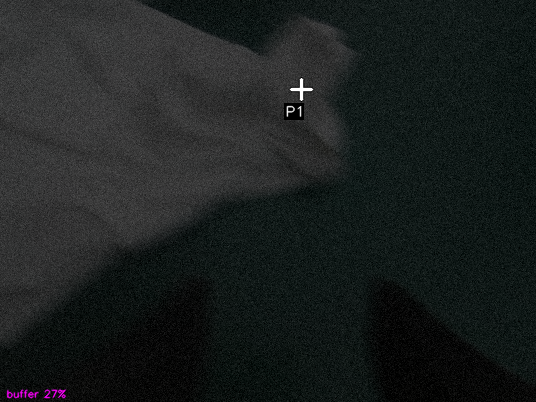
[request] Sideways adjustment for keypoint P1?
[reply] 0.4 in right
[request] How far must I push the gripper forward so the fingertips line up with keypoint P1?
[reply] 9.4 in
